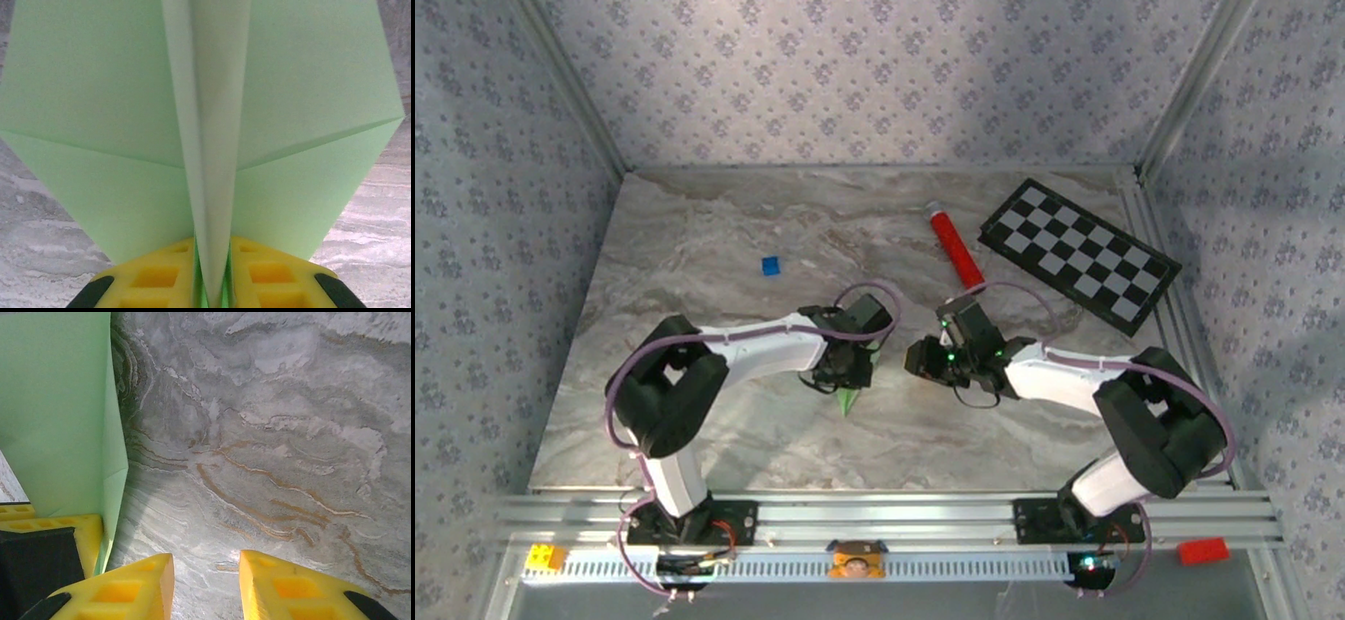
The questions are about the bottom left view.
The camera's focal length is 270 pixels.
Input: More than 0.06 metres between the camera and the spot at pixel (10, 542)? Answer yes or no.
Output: Yes.
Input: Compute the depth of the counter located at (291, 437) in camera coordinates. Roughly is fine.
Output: It's 0.10 metres away.
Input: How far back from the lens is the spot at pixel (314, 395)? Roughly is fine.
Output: It's 0.09 metres away.
